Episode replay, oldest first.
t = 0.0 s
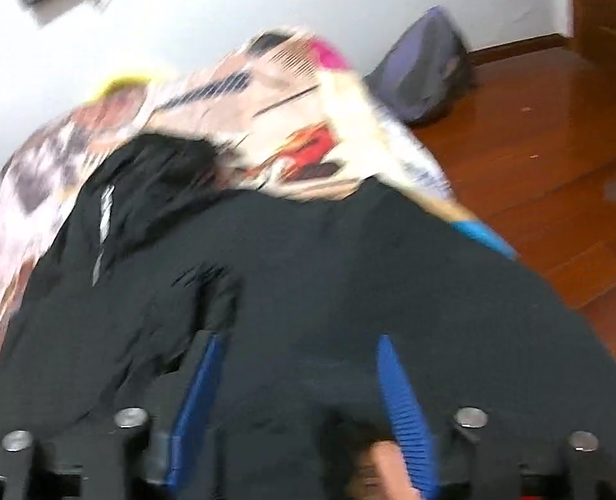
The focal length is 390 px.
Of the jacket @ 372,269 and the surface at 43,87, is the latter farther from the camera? yes
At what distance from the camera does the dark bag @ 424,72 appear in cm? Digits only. 125.7
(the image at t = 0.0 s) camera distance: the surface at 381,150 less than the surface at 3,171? yes
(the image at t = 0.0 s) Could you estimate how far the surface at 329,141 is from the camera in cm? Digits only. 59.2
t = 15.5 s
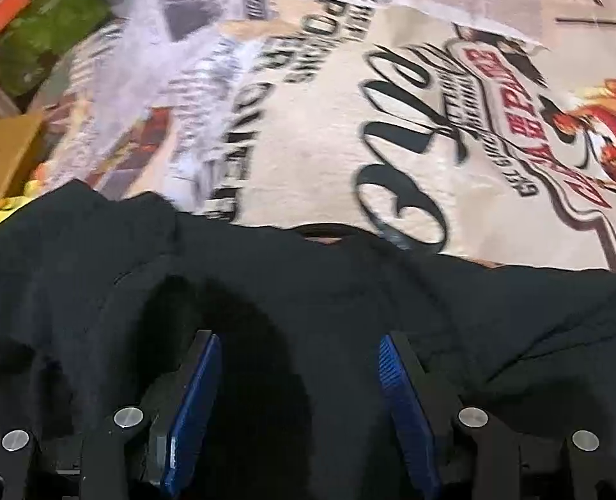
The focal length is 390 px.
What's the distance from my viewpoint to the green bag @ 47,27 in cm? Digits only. 106.2
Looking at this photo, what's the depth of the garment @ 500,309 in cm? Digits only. 14.9
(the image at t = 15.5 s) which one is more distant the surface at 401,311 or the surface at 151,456 surface at 401,311
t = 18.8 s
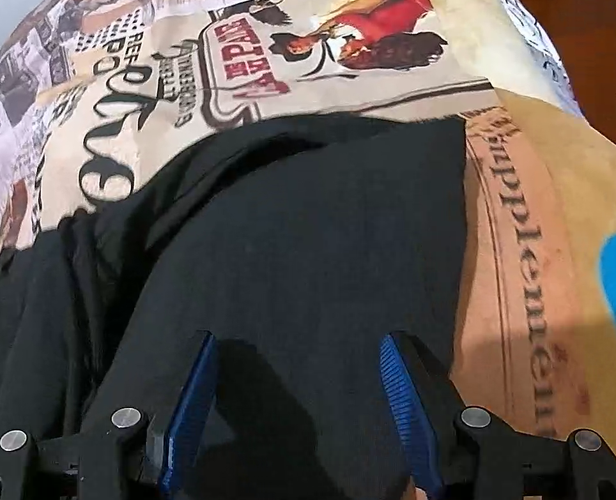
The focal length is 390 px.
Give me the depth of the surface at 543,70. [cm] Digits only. 29.1
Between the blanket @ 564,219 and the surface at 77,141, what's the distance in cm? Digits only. 33.3
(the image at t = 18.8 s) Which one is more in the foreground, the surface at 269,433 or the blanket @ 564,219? surface at 269,433
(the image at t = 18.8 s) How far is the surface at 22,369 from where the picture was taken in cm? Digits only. 14.8
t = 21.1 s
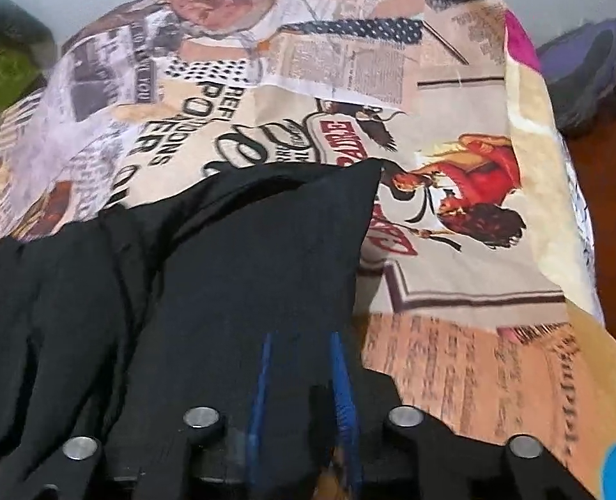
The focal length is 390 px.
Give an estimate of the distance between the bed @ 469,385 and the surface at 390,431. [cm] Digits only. 14.0
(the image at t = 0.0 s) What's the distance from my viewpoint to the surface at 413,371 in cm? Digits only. 9.6
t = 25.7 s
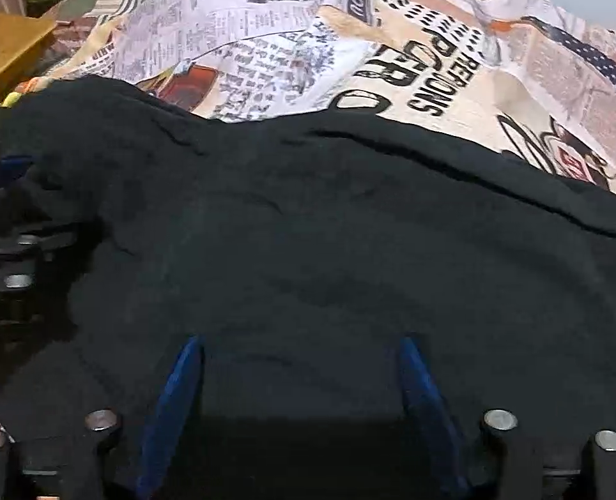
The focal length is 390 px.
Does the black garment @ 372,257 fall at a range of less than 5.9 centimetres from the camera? no
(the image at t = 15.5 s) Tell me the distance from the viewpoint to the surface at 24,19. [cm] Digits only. 95.9
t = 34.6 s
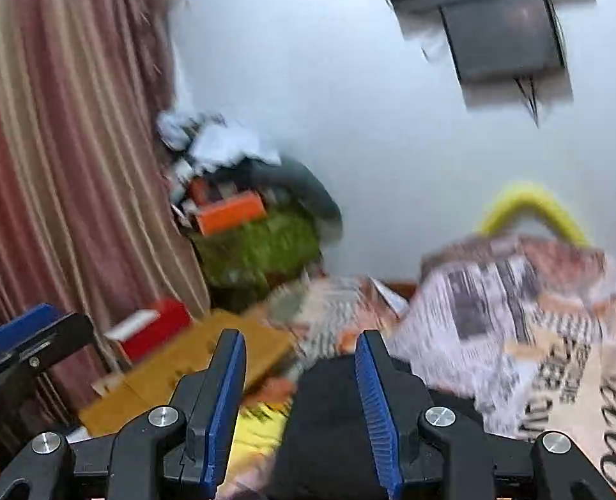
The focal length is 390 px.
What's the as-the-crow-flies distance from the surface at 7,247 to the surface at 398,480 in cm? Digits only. 179.0
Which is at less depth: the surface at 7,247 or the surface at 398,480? surface at 398,480
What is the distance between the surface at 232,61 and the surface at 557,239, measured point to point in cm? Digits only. 175.0
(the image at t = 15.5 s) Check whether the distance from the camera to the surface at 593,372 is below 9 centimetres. no
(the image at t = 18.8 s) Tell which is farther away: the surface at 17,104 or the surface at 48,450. surface at 17,104
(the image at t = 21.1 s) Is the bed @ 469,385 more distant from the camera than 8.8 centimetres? yes
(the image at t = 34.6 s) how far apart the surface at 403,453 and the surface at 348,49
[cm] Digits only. 168.4
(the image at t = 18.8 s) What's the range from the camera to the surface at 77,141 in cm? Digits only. 27.3
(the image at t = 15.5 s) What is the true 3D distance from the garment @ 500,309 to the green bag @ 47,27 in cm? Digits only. 163.9
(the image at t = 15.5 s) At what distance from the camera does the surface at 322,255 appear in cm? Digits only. 18.6
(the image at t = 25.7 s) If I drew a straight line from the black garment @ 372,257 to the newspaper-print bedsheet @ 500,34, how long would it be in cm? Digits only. 38.9
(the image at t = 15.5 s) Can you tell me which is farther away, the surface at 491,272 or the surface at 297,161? surface at 297,161
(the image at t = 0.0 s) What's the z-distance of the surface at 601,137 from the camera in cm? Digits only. 109.0
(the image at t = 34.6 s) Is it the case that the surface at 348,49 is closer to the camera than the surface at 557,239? no
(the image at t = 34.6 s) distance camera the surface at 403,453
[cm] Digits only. 7.5
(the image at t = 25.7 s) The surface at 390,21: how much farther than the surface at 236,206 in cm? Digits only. 19.9
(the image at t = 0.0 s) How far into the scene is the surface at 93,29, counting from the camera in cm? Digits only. 114.2
